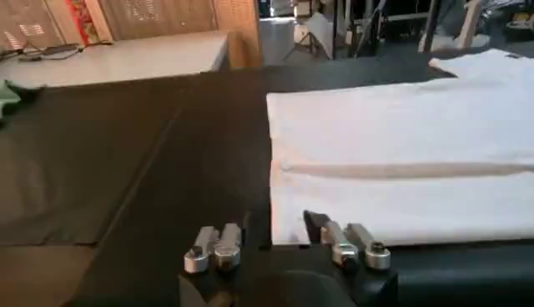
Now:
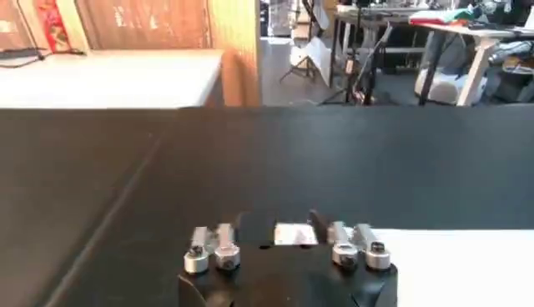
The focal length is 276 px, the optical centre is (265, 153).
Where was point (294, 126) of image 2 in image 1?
[285, 77]
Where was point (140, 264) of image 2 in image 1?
[191, 150]
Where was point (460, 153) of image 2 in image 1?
[403, 82]
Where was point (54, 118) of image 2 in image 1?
[109, 89]
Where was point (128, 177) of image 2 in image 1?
[173, 115]
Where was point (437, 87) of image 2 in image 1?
[439, 50]
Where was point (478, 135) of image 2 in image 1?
[421, 70]
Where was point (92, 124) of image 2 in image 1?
[137, 90]
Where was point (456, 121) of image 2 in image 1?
[409, 63]
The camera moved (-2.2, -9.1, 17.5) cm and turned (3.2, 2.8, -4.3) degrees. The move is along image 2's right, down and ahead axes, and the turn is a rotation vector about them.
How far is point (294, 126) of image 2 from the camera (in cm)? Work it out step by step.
Same point in image 1: (285, 77)
Lens distortion: small
Corrected for the turn = (285, 77) rotated by (-3.2, -2.8, 4.3) degrees = (276, 95)
Disparity in y = 95 - 126 = -31 px
Pixels from centre = 95 - 153 = -58 px
Depth = (focal length × move down - pixels from centre × move ahead) / disparity = (276 × (-9.1) - (-58) × 17.5) / (-31) = (-2511.6 - (-1015)) / (-31) = -1496.6 / (-31) = 48.3 cm
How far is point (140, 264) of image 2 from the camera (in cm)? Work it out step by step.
Same point in image 1: (191, 150)
Lens distortion: small
Corrected for the turn = (191, 150) rotated by (-3.2, -2.8, 4.3) degrees = (176, 159)
Disparity in y = 159 - 264 = -105 px
Pixels from centre = 159 - 153 = 6 px
Depth = (focal length × move down - pixels from centre × move ahead) / disparity = (276 × (-9.1) - 6 × 17.5) / (-105) = (-2511.6 - 105) / (-105) = -2616.6 / (-105) = 24.9 cm
